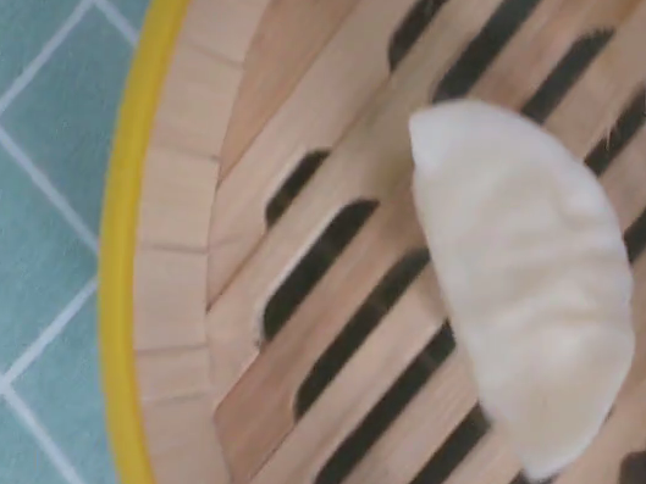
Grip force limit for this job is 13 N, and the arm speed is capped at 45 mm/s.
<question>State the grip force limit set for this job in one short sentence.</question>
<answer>The grip force limit is 13 N.</answer>
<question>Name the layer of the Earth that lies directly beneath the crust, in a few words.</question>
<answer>The mantle</answer>
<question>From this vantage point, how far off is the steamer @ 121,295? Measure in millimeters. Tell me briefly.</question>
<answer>186 mm, roughly.</answer>
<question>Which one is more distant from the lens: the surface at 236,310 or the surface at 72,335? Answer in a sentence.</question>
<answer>The surface at 72,335 is deeper.</answer>
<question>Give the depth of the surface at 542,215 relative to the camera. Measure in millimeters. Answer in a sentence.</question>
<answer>The surface at 542,215 sits about 192 mm away.</answer>
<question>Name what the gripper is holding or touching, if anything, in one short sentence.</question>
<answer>Nothing can be seen being held or touched, as no gripper is in view.</answer>
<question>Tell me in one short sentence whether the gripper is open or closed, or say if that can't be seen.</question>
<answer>It can't be seen whether the gripper is open or closed, because its fingers are not in view.</answer>
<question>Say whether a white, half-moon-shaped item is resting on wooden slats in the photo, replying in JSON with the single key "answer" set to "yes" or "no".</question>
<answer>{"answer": "yes"}</answer>
